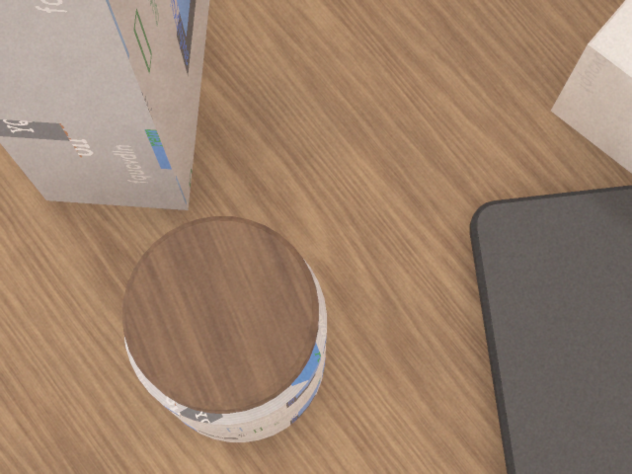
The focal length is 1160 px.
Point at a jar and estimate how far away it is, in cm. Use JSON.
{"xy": [226, 328], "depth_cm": 33.0}
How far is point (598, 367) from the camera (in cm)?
41.4
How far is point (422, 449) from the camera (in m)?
0.415
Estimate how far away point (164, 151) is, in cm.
37.0
